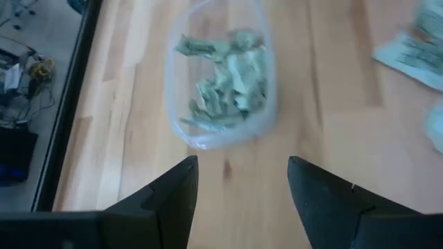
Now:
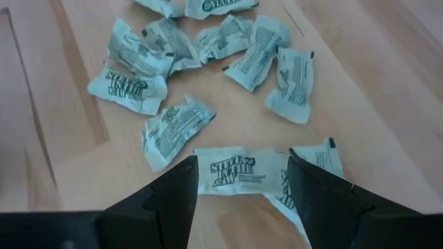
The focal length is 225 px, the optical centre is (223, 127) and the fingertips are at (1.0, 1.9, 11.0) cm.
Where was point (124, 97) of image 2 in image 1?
[419, 67]
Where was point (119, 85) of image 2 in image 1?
[416, 53]
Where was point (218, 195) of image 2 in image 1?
out of view
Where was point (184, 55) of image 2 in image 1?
out of view
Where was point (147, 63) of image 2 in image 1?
out of view
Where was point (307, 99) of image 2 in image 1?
out of view
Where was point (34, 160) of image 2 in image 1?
[306, 105]
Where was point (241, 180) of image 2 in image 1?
out of view
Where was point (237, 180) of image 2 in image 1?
out of view
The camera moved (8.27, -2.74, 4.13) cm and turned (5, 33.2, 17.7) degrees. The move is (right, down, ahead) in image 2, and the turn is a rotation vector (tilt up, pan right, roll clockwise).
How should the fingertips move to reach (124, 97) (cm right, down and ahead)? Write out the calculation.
In image 1: (419, 67)
Lens distortion: small
Corrected for the turn = (419, 67) rotated by (-5, -33.2, -17.7) degrees = (237, 73)
Parallax in x = 237 - 124 = 113 px
Pixels from centre = 237 - 223 = 14 px
Depth = (focal length * move right - pixels from centre * move ahead) / parallax = (225 * 8.27 - 14 * 4.13) / 113 = (1860.75 - 57.82) / 113 = 1802.93 / 113 = 16.0 cm
Right of the camera = (x - centre x) * depth / focal length = (124 - 223) * 16.0 / 225 = -7.0 cm
Down from the camera = (y - centre y) * depth / focal length = (97 - 127) * 16.0 / 225 = -2.1 cm
From the fingertips = (right, down, depth) - fingertips = (-7.0, -2.1, 16.0) - (1.0, 1.9, 11.0) = (-8.0, -4.0, 5.0) cm
Between the fingers? no
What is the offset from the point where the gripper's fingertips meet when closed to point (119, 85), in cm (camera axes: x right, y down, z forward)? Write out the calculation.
In image 1: (416, 53)
Lens distortion: small
Corrected for the turn = (416, 53) rotated by (-5, -33.2, -17.7) degrees = (232, 63)
Parallax in x = 232 - 119 = 113 px
Pixels from centre = 232 - 223 = 9 px
Depth = (focal length * move right - pixels from centre * move ahead) / parallax = (225 * 8.27 - 9 * 4.13) / 113 = (1860.75 - 37.17) / 113 = 1823.58 / 113 = 16.1 cm
Right of the camera = (x - centre x) * depth / focal length = (119 - 223) * 16.1 / 225 = -7.4 cm
Down from the camera = (y - centre y) * depth / focal length = (85 - 127) * 16.1 / 225 = -3.0 cm
From the fingertips = (right, down, depth) - fingertips = (-7.4, -3.0, 16.1) - (1.0, 1.9, 11.0) = (-8.4, -4.9, 5.1) cm
Between the fingers? no
